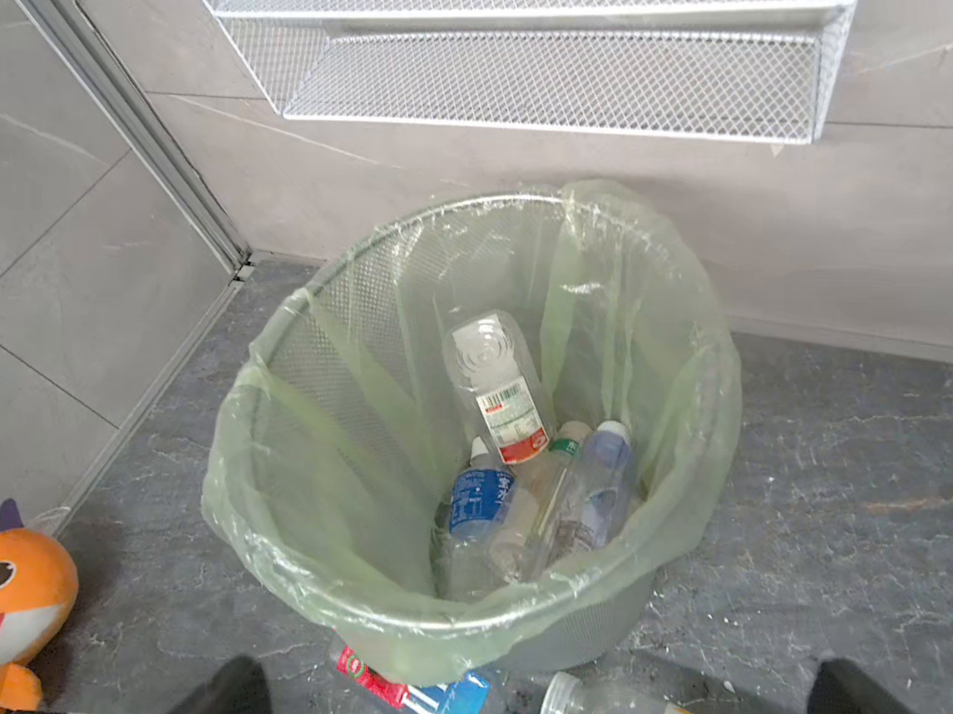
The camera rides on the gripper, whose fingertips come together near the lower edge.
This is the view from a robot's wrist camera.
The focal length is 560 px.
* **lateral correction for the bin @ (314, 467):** left
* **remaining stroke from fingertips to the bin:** 212 millimetres
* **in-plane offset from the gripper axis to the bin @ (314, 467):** 143 millimetres to the left / 115 millimetres down
